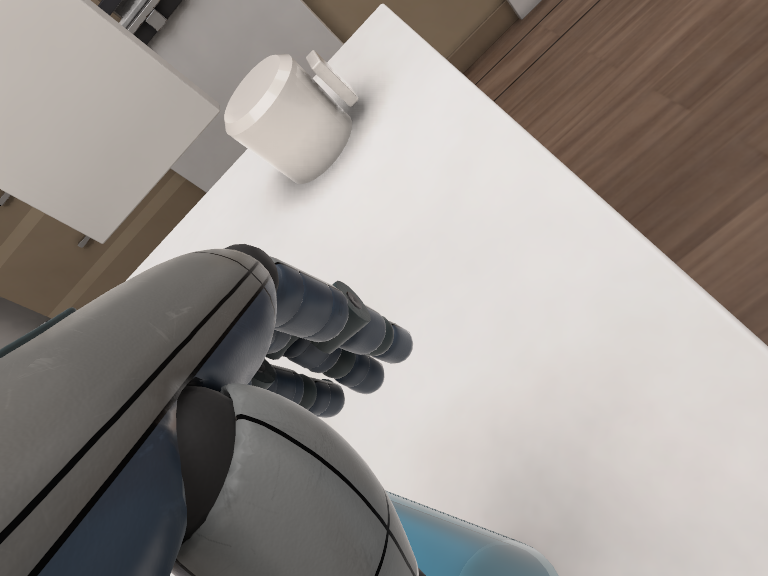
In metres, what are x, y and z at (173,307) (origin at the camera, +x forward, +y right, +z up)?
(0.092, -0.034, -0.003)

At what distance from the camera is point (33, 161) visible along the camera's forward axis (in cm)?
105.5

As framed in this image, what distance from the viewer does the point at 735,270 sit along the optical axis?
1.034 metres

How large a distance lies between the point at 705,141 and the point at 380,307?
42.16 inches

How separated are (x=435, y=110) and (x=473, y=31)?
4.987 feet

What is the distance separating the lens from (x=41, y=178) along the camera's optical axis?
1.078 meters

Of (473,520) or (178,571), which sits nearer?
(178,571)

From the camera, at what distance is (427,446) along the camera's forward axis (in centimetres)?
33.6

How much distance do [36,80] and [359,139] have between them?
28.65 inches

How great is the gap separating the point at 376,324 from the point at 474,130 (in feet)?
1.012

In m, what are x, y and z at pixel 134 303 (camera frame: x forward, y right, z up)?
(0.090, -0.039, -0.002)

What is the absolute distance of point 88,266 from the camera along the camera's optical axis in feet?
6.393

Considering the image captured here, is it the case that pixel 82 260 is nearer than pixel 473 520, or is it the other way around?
pixel 473 520

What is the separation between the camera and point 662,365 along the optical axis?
0.884ft

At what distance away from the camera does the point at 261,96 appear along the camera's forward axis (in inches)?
20.58

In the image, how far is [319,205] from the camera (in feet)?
1.814

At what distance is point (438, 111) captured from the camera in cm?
49.4

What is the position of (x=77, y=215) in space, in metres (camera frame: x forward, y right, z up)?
(1.140, -0.603, 0.143)

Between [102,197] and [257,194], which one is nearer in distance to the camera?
[257,194]

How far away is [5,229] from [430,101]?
69.49 inches

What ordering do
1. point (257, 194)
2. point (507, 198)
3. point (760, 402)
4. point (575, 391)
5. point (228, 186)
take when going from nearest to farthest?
point (760, 402)
point (575, 391)
point (507, 198)
point (257, 194)
point (228, 186)

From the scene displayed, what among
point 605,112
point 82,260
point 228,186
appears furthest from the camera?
point 82,260

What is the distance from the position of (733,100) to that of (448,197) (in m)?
1.073
